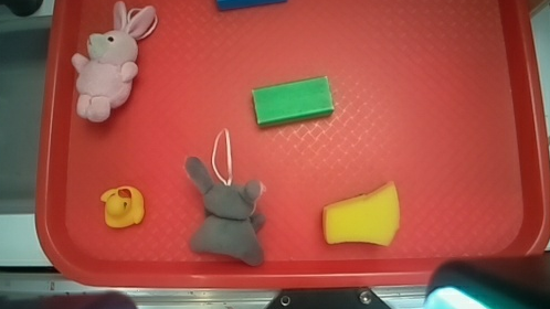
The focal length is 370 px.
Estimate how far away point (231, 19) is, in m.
0.30
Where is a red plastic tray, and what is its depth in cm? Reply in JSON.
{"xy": [486, 64], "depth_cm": 29.8}
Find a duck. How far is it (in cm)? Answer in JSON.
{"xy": [123, 208], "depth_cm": 27.2}
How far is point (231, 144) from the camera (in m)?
0.29
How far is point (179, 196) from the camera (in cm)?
28.5
